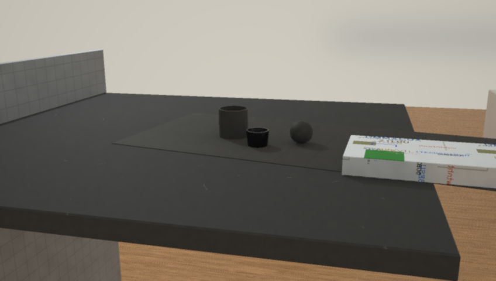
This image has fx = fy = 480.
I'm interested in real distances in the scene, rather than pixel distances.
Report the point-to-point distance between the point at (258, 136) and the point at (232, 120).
about 8 centimetres
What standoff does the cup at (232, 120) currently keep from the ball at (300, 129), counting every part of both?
about 8 centimetres
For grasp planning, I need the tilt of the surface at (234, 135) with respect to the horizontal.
about 90 degrees
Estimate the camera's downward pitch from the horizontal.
about 15 degrees
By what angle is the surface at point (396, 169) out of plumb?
about 0 degrees
